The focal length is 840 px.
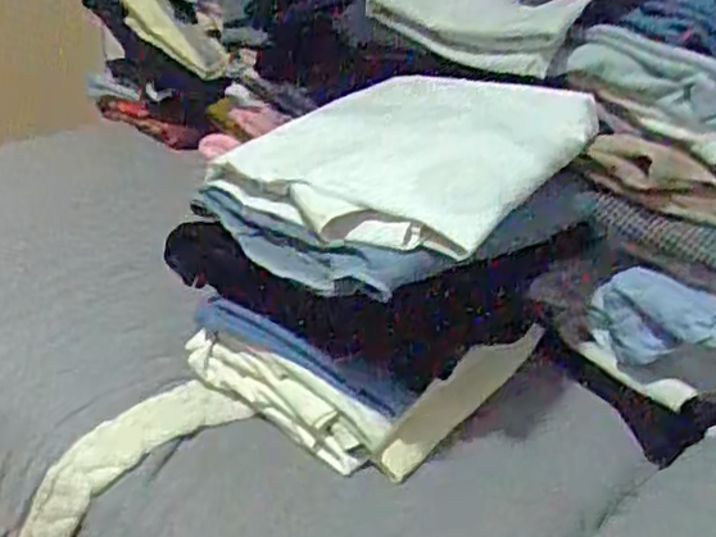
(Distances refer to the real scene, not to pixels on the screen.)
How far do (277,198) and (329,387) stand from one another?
5.49 inches

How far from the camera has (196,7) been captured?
1067 millimetres

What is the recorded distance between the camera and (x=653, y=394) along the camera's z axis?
0.66 m

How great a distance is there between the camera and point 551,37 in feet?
2.16

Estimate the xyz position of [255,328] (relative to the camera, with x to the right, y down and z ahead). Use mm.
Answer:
(-74, 44, 604)

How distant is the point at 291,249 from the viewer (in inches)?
22.04

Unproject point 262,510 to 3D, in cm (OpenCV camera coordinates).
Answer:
(-6.4, 16.3, 55.9)

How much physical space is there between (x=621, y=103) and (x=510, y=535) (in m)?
0.34

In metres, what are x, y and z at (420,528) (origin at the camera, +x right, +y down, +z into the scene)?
(0.041, 0.171, 0.545)

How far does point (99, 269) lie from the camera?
77.7cm

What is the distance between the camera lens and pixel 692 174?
1.984 ft

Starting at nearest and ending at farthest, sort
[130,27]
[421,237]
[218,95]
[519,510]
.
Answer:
1. [421,237]
2. [519,510]
3. [218,95]
4. [130,27]

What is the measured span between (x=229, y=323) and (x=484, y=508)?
0.23 m

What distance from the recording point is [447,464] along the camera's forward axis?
1.936 feet

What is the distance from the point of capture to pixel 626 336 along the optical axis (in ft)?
2.17

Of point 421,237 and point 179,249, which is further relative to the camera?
point 179,249

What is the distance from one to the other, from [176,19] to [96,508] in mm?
714

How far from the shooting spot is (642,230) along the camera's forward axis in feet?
2.06

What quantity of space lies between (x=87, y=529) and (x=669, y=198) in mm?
483

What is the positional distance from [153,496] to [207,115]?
2.086ft

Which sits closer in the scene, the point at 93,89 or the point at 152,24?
the point at 152,24

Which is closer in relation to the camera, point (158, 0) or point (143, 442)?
point (143, 442)

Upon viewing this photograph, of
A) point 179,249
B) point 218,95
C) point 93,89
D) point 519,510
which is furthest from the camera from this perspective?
point 93,89
